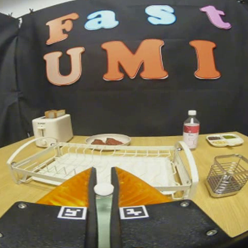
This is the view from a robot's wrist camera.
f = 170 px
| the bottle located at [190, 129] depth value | 23.8 inches. |
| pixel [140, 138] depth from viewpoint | 34.5 inches. |
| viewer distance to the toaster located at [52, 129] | 26.7 inches. |
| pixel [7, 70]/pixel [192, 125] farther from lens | Pixel [7, 70]. |
